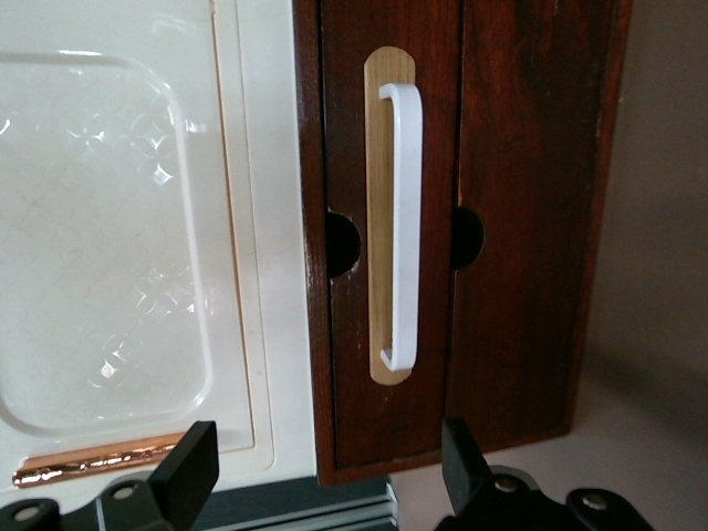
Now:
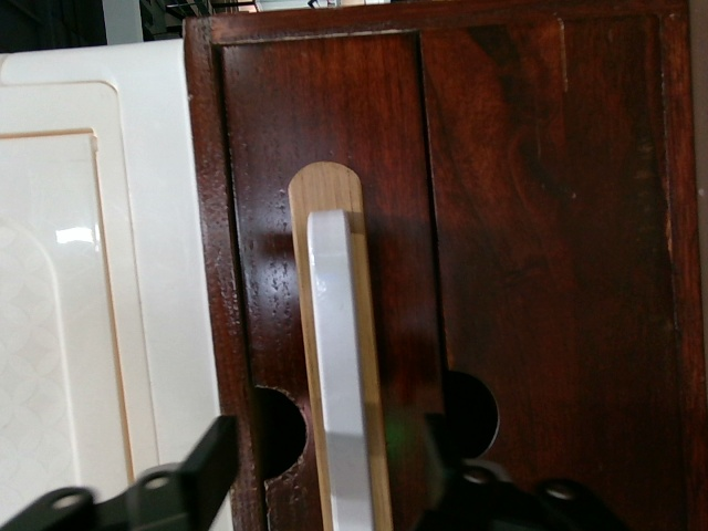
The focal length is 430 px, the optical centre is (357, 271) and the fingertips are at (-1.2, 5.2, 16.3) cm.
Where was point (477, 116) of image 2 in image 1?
[497, 26]
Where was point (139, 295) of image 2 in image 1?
[246, 138]
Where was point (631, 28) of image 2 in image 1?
out of view
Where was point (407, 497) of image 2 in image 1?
[423, 291]
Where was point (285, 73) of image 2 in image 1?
out of view
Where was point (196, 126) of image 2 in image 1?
[297, 3]
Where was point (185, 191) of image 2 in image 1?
[286, 58]
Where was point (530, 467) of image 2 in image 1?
[498, 271]
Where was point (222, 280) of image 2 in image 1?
[311, 132]
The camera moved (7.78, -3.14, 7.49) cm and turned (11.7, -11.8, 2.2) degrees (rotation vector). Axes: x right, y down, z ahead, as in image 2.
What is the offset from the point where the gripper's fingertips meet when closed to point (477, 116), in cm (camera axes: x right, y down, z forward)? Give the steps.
Same point in image 1: (497, 26)
Lens distortion: small
Corrected for the turn = (497, 26) rotated by (-11.7, 11.8, -2.2) degrees = (576, 110)
Shift in x = 576 - 477 = 99 px
Pixels from centre = 576 - 357 = 219 px
Depth = (focal length · move right - pixels from centre · move ahead) / shift = (430 · 7.78 - 219 · 7.49) / 99 = (3345.4 - 1640.31) / 99 = 1705.09 / 99 = 17.2 cm
Right of the camera = (x - centre x) · depth / focal length = (477 - 357) · 17.2 / 430 = 4.8 cm
Down from the camera = (y - centre y) · depth / focal length = (116 - 271) · 17.2 / 430 = -6.2 cm
Offset = (right, down, depth) - fingertips = (4.8, -6.2, 17.2) - (-1.2, 5.2, 16.3) = (6.0, -11.4, 0.9) cm
Between the fingers? no
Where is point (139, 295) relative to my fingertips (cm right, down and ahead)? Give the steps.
Same point in image 1: (246, 138)
Lens distortion: small
Corrected for the turn = (246, 138) rotated by (-11.7, 11.8, -2.2) degrees = (337, 235)
Shift in x = 337 - 139 = 198 px
Pixels from centre = 337 - 357 = -20 px
Depth = (focal length · move right - pixels from centre · move ahead) / shift = (430 · 7.78 - (-20) · 7.49) / 198 = (3345.4 - (-149.8)) / 198 = 3495.2 / 198 = 17.7 cm
Right of the camera = (x - centre x) · depth / focal length = (139 - 357) · 17.7 / 430 = -9.0 cm
Down from the camera = (y - centre y) · depth / focal length = (295 - 271) · 17.7 / 430 = 1.0 cm
Offset = (right, down, depth) - fingertips = (-9.0, 1.0, 17.7) - (-1.2, 5.2, 16.3) = (-7.8, -4.2, 1.4) cm
Between the fingers? no
